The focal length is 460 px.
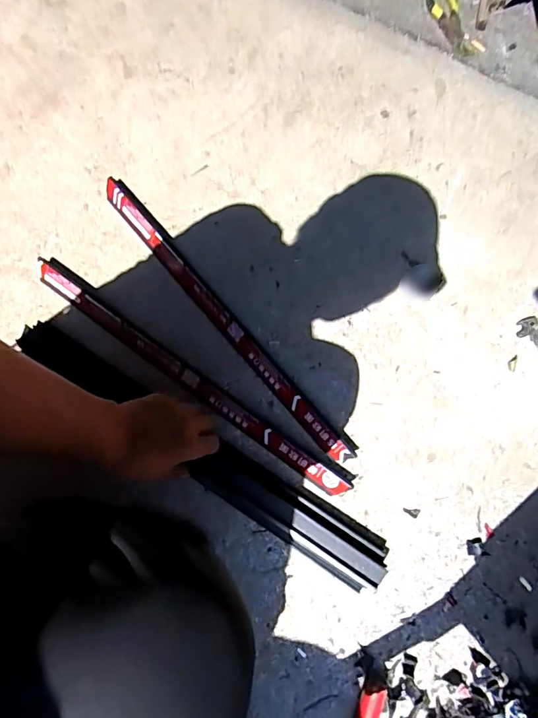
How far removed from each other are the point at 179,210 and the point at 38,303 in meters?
0.260

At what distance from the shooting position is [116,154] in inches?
30.94

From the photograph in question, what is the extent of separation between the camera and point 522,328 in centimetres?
67.7

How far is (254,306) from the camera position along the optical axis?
0.695 m

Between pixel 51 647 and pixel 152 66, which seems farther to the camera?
pixel 152 66

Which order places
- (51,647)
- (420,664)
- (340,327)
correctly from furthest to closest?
1. (340,327)
2. (420,664)
3. (51,647)

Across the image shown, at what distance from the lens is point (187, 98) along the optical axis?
32.76 inches

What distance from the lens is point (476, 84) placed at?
33.29 inches

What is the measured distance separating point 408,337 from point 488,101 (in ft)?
1.566

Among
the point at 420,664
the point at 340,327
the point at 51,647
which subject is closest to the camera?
the point at 51,647

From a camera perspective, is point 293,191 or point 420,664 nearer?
point 420,664

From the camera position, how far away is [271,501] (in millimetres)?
593

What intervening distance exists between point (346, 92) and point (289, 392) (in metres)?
0.558

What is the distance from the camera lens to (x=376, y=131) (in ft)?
2.610

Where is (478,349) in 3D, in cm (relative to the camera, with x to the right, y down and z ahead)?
(30.5, -1.4, 67.4)

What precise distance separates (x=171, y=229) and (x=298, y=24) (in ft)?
1.565

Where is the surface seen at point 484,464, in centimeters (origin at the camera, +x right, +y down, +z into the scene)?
(29.0, 14.1, 62.4)

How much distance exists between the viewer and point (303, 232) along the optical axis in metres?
0.733

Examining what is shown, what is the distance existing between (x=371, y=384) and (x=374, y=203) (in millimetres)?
302

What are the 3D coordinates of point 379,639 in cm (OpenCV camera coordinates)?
(13.4, 34.0, 56.2)

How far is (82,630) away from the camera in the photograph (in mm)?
165

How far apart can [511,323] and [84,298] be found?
0.634m
